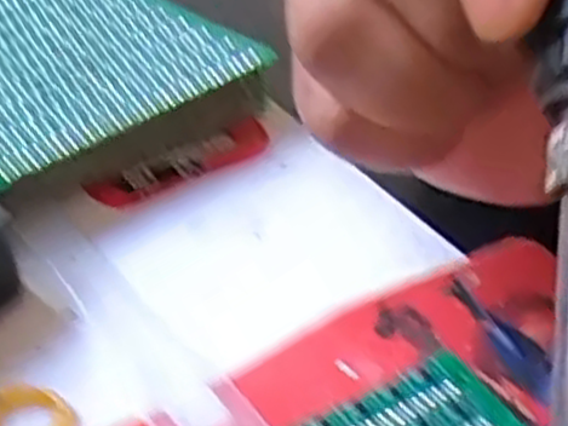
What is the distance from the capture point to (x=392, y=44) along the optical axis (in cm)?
16.1

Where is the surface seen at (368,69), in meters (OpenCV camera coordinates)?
(0.014, -0.024, 0.163)

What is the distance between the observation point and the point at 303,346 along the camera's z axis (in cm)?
20.0

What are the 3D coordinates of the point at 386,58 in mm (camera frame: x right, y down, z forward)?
(17, -25, 162)

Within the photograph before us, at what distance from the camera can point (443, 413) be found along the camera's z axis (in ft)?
0.611

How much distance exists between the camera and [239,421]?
0.187 meters

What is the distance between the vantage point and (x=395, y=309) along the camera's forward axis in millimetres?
209

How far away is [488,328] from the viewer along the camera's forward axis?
21.0 centimetres

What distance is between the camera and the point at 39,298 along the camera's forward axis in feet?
0.694

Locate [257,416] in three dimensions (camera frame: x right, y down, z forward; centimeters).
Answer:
(-0.6, 4.2, 18.9)

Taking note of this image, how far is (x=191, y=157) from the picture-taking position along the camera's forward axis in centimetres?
26.0

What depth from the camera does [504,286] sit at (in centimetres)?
22.3
